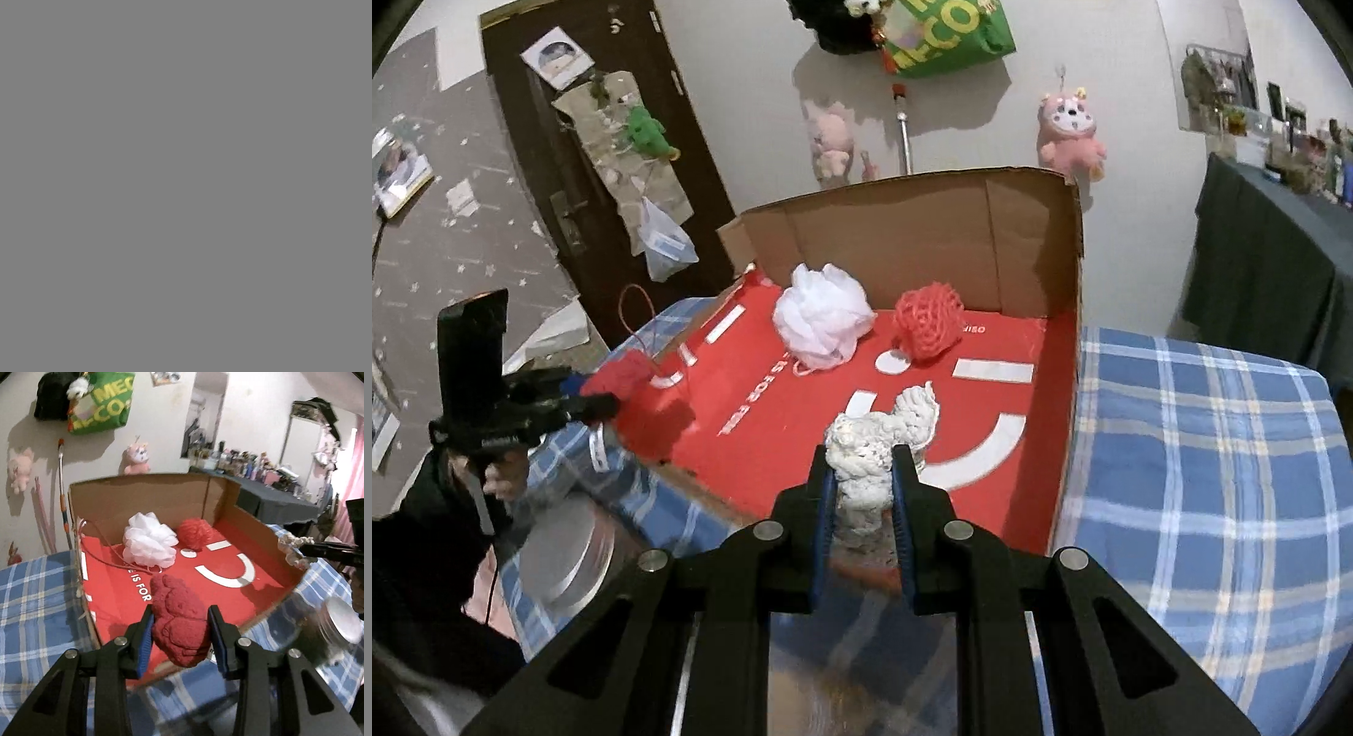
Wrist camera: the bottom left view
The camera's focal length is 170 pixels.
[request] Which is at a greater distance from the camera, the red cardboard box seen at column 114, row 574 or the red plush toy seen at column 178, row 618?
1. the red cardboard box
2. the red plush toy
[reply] 1
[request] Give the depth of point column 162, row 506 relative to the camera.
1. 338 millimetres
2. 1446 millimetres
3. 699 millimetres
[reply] 1
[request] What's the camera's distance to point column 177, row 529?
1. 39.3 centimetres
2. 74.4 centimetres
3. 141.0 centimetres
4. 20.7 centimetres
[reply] 1
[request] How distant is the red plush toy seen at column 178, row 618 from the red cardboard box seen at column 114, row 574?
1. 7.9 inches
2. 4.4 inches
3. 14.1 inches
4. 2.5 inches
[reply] 1
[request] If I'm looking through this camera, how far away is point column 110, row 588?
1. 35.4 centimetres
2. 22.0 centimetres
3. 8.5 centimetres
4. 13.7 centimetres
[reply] 2
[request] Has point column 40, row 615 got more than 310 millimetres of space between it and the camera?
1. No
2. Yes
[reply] 1
